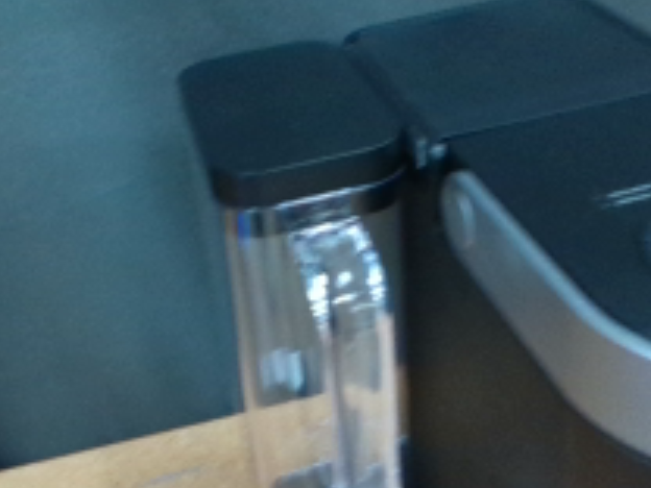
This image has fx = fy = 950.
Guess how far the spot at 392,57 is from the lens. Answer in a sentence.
The range from the camera to the spot at 392,57 is 17 inches.
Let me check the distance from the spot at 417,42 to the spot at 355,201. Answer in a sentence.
The distance of the spot at 417,42 from the spot at 355,201 is about 4 inches.
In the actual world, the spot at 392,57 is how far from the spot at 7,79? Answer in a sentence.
From the spot at 392,57 to the spot at 7,79 it is 9 inches.
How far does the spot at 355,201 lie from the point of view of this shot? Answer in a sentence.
The camera is separated from the spot at 355,201 by 14 inches.
